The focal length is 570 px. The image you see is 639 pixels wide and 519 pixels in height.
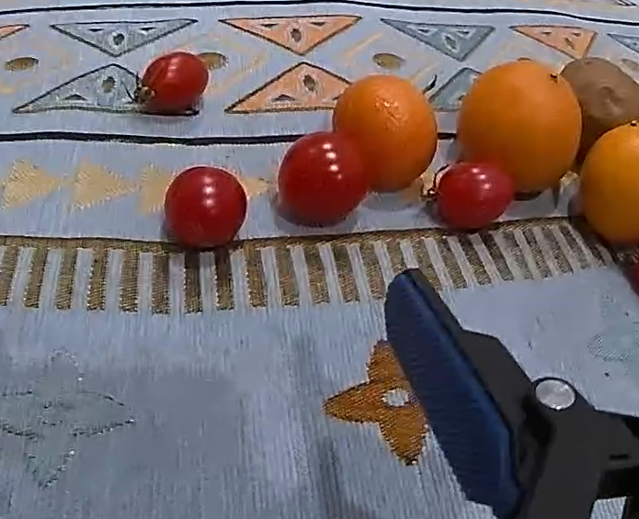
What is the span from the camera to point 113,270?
185 mm

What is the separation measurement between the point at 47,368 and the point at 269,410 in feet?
0.220

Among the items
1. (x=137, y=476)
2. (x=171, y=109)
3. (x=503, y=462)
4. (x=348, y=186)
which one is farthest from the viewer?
(x=171, y=109)

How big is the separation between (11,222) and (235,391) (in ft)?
0.339

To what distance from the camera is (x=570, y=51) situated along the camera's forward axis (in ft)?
1.151

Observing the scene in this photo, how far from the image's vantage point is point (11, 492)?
0.421ft

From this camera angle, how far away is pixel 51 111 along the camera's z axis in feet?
0.758

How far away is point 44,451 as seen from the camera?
0.139m

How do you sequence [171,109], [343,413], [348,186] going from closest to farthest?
[343,413], [348,186], [171,109]

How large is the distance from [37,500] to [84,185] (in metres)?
0.125

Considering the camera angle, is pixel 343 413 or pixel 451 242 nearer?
pixel 343 413

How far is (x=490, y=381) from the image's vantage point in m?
0.087

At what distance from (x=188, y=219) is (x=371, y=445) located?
0.094 meters

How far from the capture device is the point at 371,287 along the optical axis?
0.201 metres

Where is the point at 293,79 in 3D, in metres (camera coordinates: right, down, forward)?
(-0.012, -0.091, 0.279)

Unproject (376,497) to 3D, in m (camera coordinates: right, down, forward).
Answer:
(0.019, 0.068, 0.152)

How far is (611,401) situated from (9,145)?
0.260 metres

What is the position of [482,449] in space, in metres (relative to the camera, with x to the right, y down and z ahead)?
(0.026, 0.030, 0.082)

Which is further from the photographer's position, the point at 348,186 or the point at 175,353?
the point at 348,186

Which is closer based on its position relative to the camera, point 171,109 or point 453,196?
point 453,196

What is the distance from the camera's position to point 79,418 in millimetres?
148

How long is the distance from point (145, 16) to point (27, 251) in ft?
0.609

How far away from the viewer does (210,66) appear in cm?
27.7
